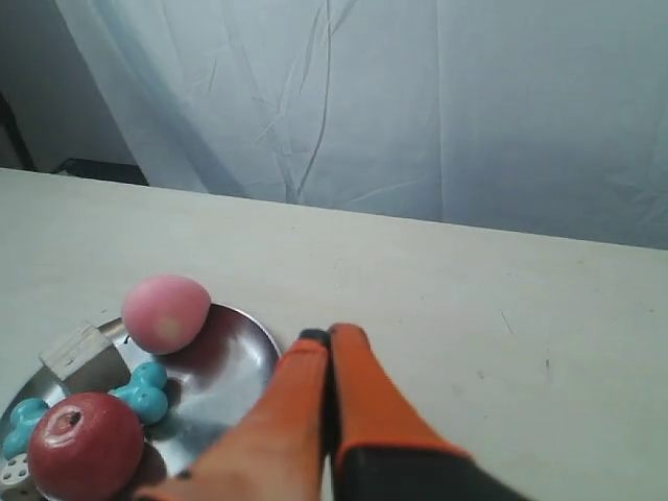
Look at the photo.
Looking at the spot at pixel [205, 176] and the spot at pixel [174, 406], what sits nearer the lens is the spot at pixel [174, 406].
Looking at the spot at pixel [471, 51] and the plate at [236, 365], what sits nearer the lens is the plate at [236, 365].
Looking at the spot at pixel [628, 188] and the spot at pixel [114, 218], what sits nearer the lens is the spot at pixel [628, 188].
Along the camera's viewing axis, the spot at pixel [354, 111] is 74.0cm out.
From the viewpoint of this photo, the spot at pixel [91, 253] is 68.5cm away.
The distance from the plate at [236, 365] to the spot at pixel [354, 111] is 40.8cm.
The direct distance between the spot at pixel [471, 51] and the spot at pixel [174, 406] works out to 50.2cm.
